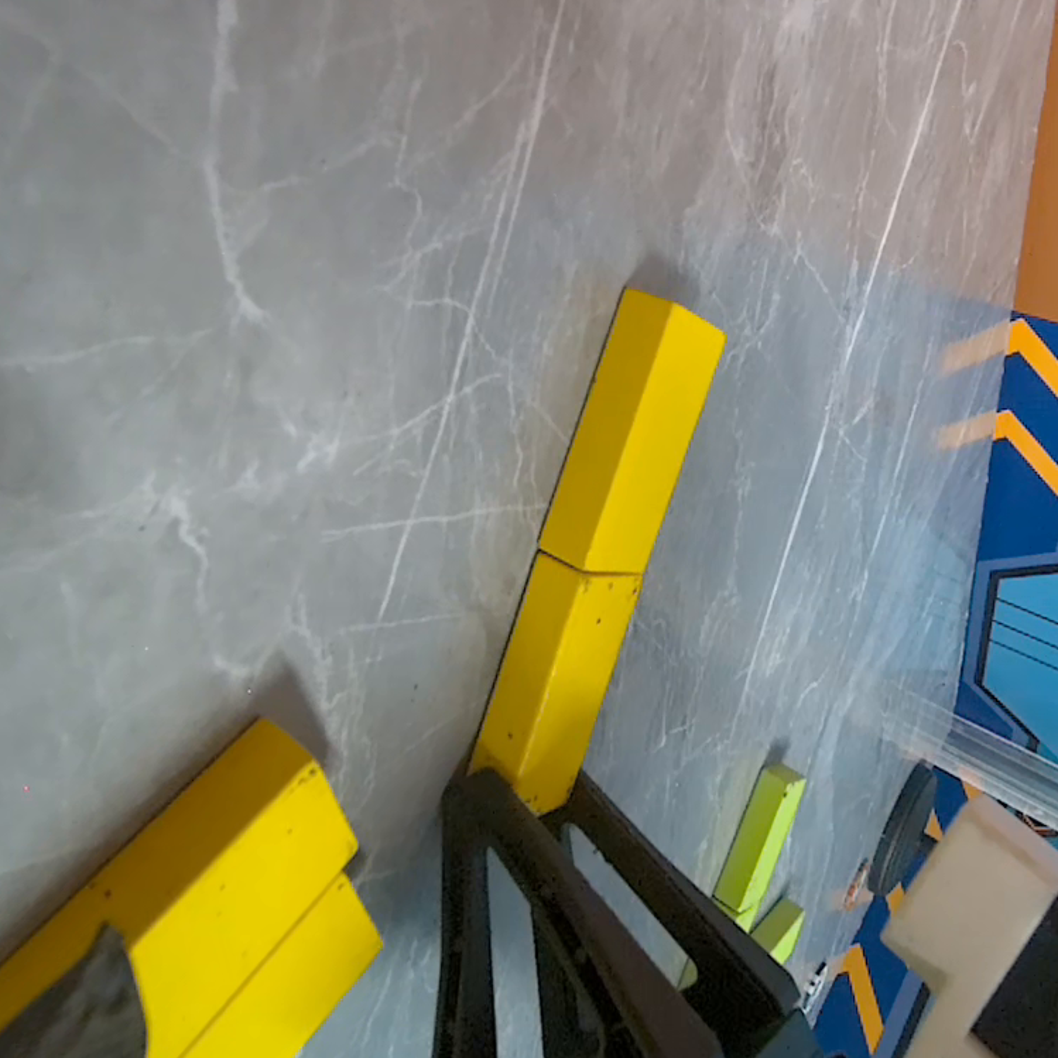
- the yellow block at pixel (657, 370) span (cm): 5.9
